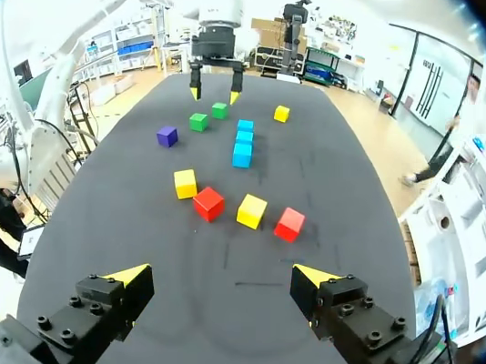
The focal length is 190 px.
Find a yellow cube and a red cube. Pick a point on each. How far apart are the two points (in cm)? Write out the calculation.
Yellow cube: at (252, 208), depth ≈ 24.7 cm
Red cube: at (288, 228), depth ≈ 23.4 cm
Difference in the image plane ≈ 5.2 cm
Depth difference = 24.7 - 23.4 = 1.3 cm
Distance = √(difference in the image plane² + depth difference²) = √(5.2² + 1.3²) = 5.4 cm
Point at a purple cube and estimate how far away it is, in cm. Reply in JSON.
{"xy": [167, 136], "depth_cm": 34.3}
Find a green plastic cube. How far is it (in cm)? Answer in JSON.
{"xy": [199, 120], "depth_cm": 38.1}
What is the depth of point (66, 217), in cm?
25.3
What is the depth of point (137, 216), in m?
0.266
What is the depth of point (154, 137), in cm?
38.7
